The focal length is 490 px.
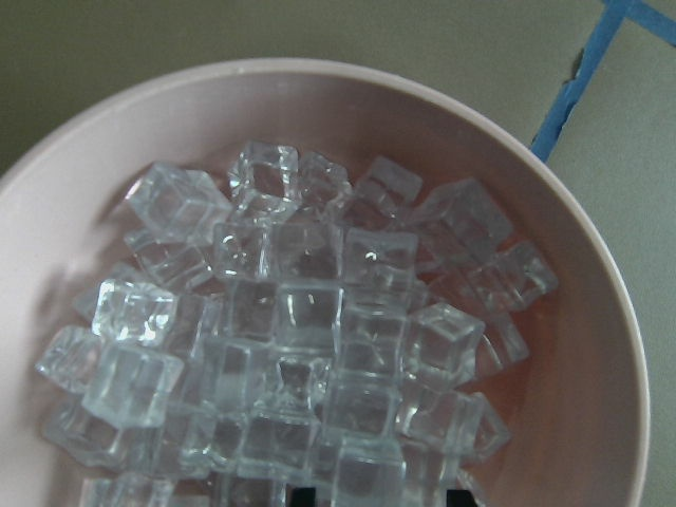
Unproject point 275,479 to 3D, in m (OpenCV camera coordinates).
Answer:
(-0.023, 0.081, 0.174)

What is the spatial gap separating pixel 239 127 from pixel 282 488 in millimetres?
127

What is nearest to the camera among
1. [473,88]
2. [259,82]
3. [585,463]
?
[259,82]

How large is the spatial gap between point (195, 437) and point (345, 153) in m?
0.113

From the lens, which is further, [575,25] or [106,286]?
[575,25]

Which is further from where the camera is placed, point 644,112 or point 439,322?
point 644,112

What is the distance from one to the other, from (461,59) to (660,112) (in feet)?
0.326

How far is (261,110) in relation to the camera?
149 mm

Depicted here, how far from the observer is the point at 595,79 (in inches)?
9.01

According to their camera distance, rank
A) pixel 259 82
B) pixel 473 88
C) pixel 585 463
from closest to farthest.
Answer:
1. pixel 259 82
2. pixel 585 463
3. pixel 473 88

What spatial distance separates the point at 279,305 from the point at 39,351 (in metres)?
0.084

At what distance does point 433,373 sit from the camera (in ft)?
0.571

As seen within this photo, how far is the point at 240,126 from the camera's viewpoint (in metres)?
0.158

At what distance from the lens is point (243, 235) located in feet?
0.558

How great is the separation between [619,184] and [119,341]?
227mm

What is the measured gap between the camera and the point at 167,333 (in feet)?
0.549

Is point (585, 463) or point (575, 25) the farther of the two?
point (575, 25)

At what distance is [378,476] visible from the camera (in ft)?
0.551

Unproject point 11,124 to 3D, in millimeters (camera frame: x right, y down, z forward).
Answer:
(-146, -57, 216)

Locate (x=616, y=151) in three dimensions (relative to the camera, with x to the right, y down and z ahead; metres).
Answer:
(0.131, -0.048, 0.231)

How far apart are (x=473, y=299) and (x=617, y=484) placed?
0.069 m

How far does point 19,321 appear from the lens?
0.157 m

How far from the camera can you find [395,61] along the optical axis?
22.4cm
